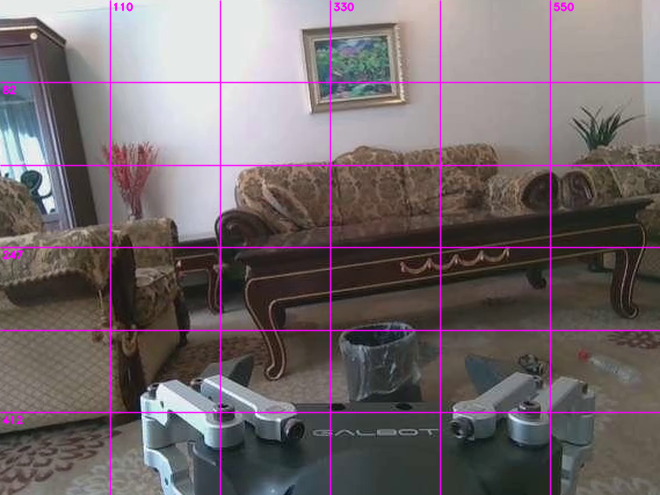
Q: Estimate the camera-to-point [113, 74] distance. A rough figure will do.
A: 11 feet from the camera.
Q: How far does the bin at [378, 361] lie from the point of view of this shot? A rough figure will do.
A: 4 feet, roughly.
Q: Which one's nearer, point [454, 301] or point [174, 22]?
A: Point [454, 301] is closer to the camera.
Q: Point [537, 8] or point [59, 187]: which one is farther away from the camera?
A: point [537, 8]
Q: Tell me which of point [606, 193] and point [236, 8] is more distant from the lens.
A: Point [236, 8] is the farther one.
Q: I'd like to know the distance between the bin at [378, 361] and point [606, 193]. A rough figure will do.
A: About 7 feet, straight-line.
